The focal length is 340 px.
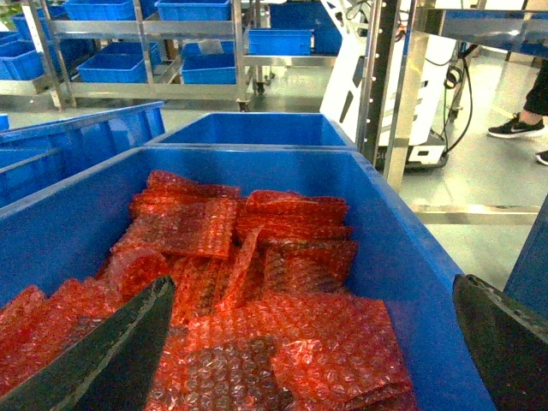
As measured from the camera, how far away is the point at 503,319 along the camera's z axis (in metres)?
0.081

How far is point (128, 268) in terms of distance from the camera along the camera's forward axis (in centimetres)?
33.2

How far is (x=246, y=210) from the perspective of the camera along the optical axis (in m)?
0.468

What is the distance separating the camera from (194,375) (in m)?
0.236

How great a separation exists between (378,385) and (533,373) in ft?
0.546

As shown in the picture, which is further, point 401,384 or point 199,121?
point 199,121

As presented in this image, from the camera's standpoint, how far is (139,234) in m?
0.426

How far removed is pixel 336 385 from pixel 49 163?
54.4 centimetres

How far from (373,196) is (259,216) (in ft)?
0.521

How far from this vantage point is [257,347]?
25.5 cm

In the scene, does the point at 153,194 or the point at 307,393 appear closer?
the point at 307,393

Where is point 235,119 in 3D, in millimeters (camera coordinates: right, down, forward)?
(-127, -266, 992)

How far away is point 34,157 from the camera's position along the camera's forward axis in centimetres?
51.0

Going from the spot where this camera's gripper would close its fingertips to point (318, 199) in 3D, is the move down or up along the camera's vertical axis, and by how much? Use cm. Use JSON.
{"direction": "up", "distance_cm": 4.0}

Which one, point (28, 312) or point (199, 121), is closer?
point (28, 312)

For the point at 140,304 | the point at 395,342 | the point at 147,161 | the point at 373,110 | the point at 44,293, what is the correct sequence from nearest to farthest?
1. the point at 140,304
2. the point at 395,342
3. the point at 44,293
4. the point at 147,161
5. the point at 373,110

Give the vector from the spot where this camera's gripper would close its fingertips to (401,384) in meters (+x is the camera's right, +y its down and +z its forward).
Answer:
(0.072, 0.093, 0.126)

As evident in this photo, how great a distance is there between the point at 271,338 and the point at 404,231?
0.135m

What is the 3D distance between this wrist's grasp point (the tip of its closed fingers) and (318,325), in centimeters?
17.6

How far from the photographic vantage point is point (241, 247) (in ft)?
1.343

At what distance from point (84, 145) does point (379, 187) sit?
1.801 feet

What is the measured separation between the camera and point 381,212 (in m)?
0.341

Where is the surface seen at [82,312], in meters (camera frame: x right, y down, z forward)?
(-0.155, 0.081, 0.270)

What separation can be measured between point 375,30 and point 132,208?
0.594m

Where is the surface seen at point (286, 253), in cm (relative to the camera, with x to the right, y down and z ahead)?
(0.9, 5.3, 43.4)

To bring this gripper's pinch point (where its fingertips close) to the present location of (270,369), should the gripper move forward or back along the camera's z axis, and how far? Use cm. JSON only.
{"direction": "forward", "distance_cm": 13.7}

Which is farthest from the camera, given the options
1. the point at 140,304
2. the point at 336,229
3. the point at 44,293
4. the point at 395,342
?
the point at 336,229
